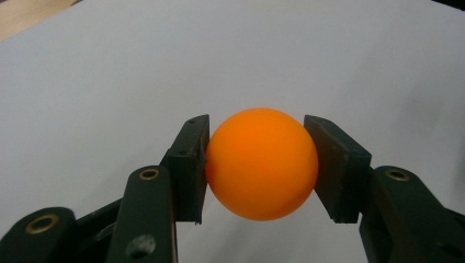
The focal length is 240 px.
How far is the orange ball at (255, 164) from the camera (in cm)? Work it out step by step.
Real size ≈ 4.1 cm
Opposite edges: (206, 164), (317, 164)
Size in the image = 317 − 206 = 111 px
Depth = focal length × real size / size in the image = 240 × 4.1 / 111 = 8.9 cm
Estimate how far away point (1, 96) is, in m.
0.190
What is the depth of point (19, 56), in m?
0.214
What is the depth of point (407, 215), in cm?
5.6
